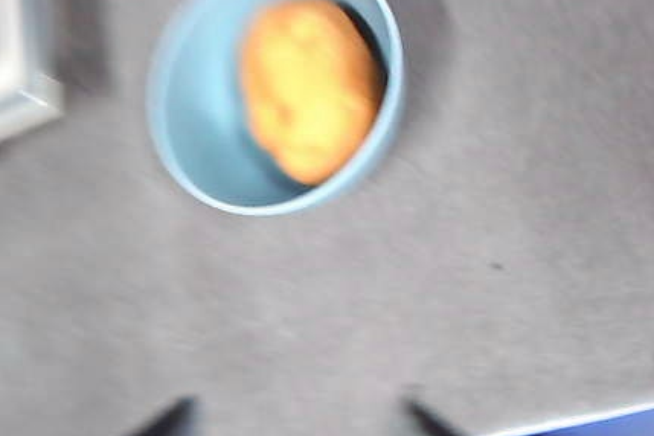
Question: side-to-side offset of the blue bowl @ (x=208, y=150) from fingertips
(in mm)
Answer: left by 47

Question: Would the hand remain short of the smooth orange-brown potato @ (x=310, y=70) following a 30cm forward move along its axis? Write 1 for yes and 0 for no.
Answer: 0

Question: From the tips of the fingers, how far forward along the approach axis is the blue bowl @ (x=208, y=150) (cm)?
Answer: 23.1

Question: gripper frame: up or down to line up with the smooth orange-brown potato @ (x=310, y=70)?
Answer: up

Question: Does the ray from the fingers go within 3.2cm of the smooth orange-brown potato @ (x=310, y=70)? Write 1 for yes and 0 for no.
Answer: 0

